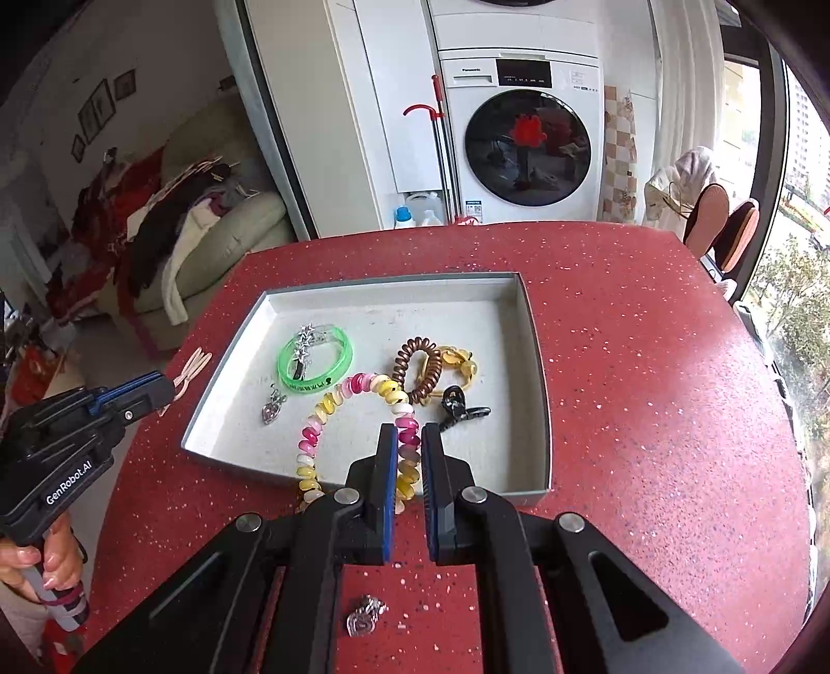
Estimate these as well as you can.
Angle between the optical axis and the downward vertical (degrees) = 45
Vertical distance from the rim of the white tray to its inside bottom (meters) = 0.027
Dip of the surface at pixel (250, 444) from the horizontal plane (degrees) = 2
